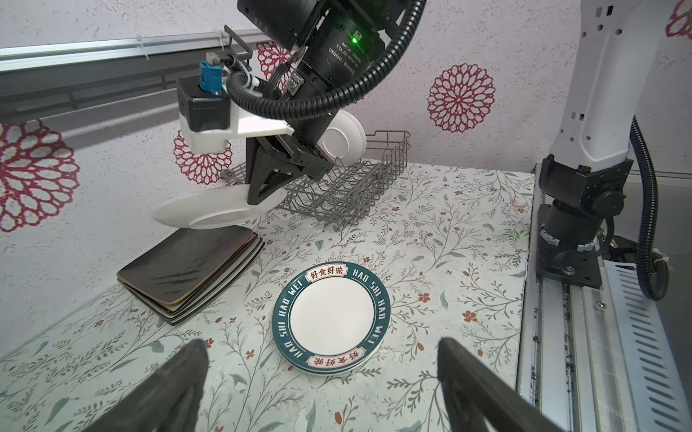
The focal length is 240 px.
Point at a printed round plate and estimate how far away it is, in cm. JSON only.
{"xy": [330, 323], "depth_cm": 36.6}
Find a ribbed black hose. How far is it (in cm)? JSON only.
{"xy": [306, 108], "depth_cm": 15.4}
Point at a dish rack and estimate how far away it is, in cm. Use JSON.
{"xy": [337, 200], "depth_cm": 61.2}
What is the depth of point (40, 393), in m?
0.367
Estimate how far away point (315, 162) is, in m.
0.255
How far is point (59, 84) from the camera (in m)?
0.392
